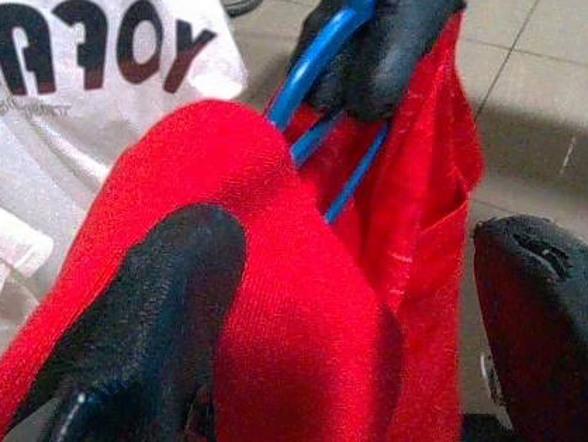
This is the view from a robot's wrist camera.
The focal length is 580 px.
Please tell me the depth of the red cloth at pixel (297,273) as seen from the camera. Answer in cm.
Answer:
11.8 cm
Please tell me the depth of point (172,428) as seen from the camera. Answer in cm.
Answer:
7.1 cm
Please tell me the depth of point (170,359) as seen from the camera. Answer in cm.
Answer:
6.9 cm
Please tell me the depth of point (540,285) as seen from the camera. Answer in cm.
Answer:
7.4 cm
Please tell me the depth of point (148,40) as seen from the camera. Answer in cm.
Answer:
69.4 cm
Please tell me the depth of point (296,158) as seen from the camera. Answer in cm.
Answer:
14.2 cm
